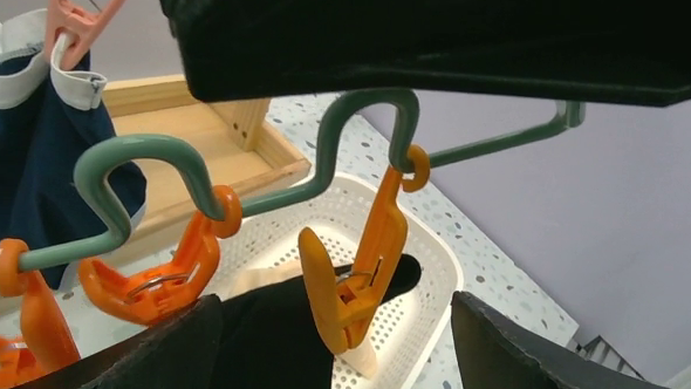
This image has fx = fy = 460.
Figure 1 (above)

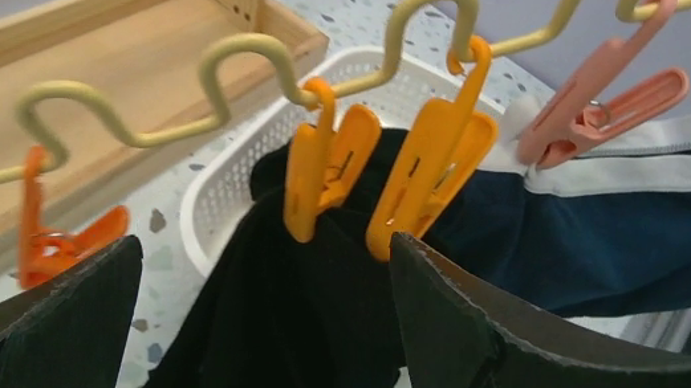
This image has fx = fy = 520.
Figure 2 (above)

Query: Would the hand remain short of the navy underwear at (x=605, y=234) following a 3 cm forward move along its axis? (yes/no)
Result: Yes.
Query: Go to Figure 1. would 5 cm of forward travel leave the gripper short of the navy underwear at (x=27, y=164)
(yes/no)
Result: Yes.
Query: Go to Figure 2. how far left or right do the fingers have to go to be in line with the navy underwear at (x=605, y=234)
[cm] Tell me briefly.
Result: Maybe 14.7 cm to the right.
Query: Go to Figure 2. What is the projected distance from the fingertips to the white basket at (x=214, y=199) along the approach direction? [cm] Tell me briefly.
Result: 18.8 cm along the approach axis.
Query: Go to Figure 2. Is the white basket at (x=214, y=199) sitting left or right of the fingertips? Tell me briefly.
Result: Left, as far as I can tell.
